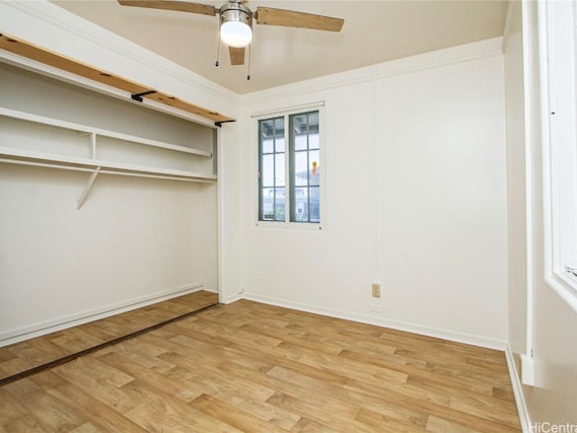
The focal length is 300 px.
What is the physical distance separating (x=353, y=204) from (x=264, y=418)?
2.07m

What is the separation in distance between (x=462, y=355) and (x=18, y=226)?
3773 millimetres

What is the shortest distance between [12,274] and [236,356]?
198 centimetres

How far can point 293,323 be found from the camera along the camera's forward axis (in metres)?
3.03

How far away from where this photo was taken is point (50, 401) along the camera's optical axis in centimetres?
178

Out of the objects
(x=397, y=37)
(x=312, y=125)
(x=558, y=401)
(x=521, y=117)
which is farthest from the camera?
(x=312, y=125)

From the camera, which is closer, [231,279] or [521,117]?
[521,117]

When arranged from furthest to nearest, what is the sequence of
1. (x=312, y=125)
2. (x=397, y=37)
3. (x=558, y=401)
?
1. (x=312, y=125)
2. (x=397, y=37)
3. (x=558, y=401)

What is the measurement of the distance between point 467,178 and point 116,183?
11.3ft

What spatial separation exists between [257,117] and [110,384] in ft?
9.93

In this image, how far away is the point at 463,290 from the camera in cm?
263

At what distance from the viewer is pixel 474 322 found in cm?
259

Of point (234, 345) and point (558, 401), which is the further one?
point (234, 345)

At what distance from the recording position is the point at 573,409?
932 millimetres

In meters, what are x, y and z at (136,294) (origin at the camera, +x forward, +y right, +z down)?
(3.44, -1.73, 0.89)

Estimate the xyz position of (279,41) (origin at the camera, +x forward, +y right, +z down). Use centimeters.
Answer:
(258, -8, -149)

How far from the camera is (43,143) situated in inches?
103

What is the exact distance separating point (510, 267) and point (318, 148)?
6.70 feet

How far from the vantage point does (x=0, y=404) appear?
1739 millimetres

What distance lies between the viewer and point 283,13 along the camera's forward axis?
1753 mm

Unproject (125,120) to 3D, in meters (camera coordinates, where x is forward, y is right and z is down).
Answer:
(3.28, -1.77, -1.05)

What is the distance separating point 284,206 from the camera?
3.60 meters

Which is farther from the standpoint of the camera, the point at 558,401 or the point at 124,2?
the point at 124,2
